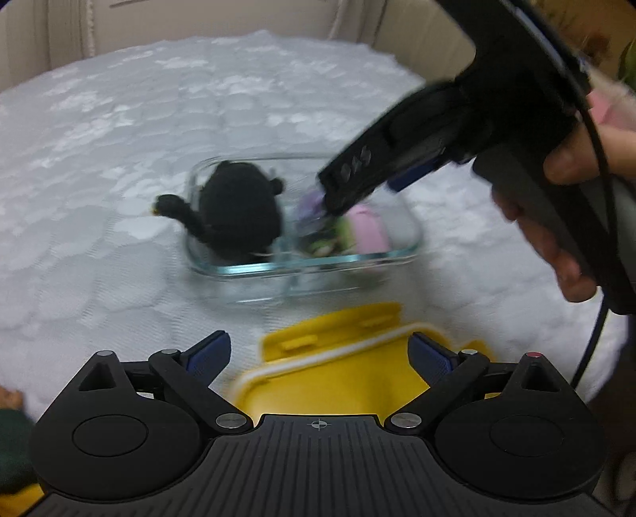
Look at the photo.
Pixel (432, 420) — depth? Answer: I'd say 0.061 m.
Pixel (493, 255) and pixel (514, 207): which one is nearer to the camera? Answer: It looks like pixel (514, 207) is nearer.
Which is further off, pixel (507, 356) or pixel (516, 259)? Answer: It's pixel (516, 259).
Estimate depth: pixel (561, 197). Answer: About 0.095 m from the camera.
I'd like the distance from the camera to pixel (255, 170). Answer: It's roughly 0.242 m from the lens.
